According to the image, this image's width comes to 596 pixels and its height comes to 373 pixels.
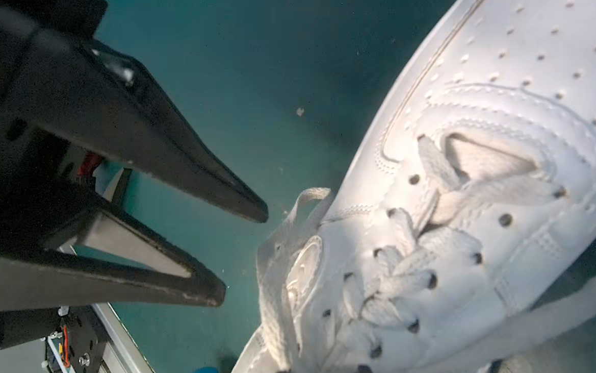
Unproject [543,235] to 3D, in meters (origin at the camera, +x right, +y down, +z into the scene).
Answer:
(0.068, 0.013, 0.091)

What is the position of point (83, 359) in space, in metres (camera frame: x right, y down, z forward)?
(-0.231, 0.176, 0.386)

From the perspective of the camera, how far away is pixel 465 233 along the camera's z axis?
0.094 m

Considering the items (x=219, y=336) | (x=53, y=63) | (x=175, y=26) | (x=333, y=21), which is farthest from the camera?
(x=175, y=26)

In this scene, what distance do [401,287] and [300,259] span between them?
0.035m

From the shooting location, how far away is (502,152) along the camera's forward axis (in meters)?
0.096

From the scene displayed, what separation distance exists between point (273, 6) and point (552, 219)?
0.214 m

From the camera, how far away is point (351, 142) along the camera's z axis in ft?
0.664

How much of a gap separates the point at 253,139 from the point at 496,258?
0.616 ft

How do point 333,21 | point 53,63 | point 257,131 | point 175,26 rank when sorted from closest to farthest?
1. point 53,63
2. point 333,21
3. point 257,131
4. point 175,26

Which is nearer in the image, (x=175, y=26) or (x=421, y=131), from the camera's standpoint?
(x=421, y=131)

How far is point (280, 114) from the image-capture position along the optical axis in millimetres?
236

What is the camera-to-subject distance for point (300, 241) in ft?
0.398

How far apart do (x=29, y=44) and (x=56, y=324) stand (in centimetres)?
43.2

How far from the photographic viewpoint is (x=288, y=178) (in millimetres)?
231

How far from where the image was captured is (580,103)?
0.292 feet

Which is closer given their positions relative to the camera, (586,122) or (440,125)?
(586,122)

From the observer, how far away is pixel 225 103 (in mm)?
269

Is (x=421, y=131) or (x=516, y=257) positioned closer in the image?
(x=516, y=257)

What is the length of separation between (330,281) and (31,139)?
95mm

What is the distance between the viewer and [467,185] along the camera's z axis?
0.321ft

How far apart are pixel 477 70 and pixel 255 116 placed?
0.168m

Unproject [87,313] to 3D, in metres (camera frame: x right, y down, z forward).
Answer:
(-0.227, 0.129, 0.385)
